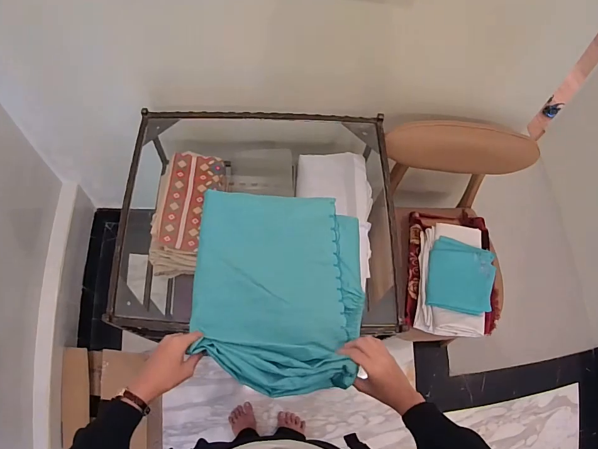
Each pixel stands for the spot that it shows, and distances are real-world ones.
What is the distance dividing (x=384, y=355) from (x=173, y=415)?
108.0 centimetres

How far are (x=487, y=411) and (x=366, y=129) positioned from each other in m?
1.39

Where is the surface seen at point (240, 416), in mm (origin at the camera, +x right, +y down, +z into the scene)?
(-213, 723, 1318)

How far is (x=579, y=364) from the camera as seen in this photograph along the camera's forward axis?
1538 millimetres

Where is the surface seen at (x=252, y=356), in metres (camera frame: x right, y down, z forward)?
(-0.071, 0.203, 0.573)

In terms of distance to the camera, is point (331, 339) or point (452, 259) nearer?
point (331, 339)

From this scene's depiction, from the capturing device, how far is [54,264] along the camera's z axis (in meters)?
1.17

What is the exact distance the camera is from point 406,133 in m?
0.86

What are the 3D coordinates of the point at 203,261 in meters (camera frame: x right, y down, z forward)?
(-0.176, 0.069, 0.697)

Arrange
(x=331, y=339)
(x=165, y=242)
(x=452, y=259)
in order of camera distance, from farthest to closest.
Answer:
1. (x=452, y=259)
2. (x=165, y=242)
3. (x=331, y=339)

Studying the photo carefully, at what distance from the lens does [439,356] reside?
148.8 centimetres

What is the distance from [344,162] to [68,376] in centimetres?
111.7

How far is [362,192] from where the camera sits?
961 mm

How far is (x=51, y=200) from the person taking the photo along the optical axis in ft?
3.95

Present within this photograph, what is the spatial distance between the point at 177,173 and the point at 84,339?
0.94 m

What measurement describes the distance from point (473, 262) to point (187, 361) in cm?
78.7

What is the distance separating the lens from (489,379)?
4.872 ft

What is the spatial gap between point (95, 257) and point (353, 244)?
48.00 inches

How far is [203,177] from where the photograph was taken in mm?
926

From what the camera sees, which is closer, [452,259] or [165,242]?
[165,242]

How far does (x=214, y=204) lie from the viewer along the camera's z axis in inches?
28.88

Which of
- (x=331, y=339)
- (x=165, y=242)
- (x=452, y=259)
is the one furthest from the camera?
(x=452, y=259)
